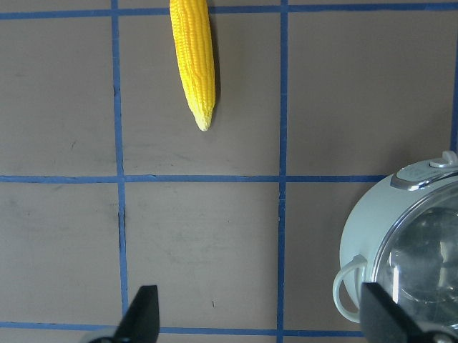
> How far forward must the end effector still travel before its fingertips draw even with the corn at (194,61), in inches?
approx. 11.4 in
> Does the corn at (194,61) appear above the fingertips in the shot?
yes
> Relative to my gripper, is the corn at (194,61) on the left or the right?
left
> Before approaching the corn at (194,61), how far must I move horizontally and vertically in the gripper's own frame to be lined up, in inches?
left: 2.4 in, up: 6.8 in
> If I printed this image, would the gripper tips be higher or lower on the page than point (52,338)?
higher
